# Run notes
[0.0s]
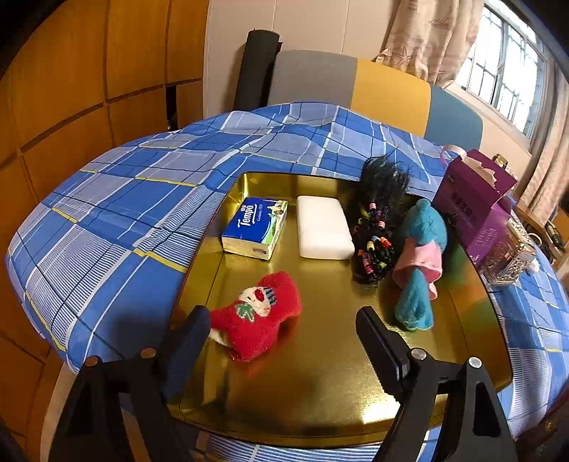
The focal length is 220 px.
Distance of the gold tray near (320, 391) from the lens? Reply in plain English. Depth: 13.7 centimeters.
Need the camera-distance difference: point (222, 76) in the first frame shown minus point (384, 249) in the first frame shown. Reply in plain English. by 80.3 centimeters
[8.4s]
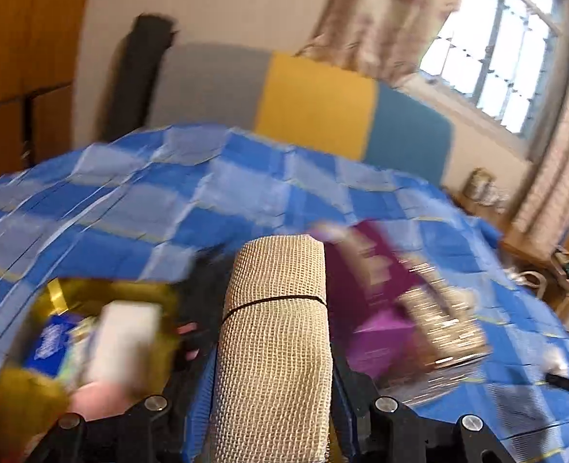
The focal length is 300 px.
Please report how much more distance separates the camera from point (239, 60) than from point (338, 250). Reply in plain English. By about 63.9 centimeters.
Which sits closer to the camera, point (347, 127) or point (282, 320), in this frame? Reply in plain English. Point (282, 320), by the look of it.
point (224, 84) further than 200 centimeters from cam No.
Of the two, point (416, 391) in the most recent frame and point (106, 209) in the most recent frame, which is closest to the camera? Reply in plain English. The closer one is point (416, 391) in the most recent frame.
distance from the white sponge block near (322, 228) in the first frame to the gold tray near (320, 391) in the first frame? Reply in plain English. That's roughly 16.4 centimeters.
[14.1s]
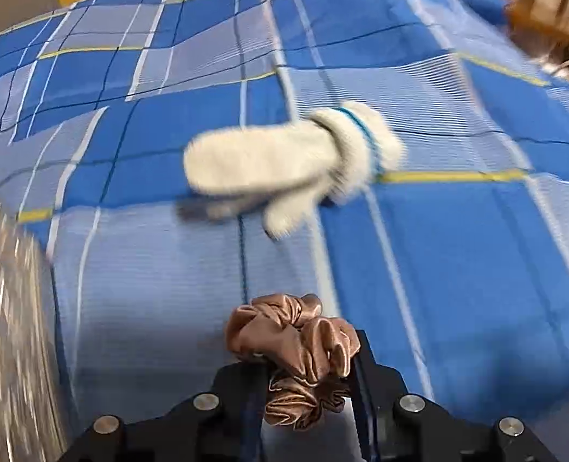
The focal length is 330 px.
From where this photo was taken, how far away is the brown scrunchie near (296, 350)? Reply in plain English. About 9.4 centimeters from the camera.
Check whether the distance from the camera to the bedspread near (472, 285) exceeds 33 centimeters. No.
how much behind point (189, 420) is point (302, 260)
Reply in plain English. It's 10.9 centimeters farther away.
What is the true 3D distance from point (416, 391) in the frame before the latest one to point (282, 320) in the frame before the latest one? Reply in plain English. Roughly 20.1 centimeters.
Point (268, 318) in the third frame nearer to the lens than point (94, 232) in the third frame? Yes.
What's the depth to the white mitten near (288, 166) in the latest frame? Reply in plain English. About 16.7 centimeters.
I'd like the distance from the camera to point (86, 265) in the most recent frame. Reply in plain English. Close to 17.2 centimeters.
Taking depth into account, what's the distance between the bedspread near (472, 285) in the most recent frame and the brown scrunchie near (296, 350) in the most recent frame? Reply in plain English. Approximately 12.6 centimeters.
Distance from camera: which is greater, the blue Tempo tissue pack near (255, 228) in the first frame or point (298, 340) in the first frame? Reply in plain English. Looks like the blue Tempo tissue pack near (255, 228) in the first frame.
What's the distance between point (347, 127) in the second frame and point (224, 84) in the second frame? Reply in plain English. I'd say 43.6 centimeters.
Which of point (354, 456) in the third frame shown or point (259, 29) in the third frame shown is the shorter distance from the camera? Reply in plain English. Point (354, 456) in the third frame shown is closest.
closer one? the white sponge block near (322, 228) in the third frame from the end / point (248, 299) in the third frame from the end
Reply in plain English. It's point (248, 299) in the third frame from the end.
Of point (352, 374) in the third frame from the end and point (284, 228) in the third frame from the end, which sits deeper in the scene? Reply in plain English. Point (284, 228) in the third frame from the end is deeper.
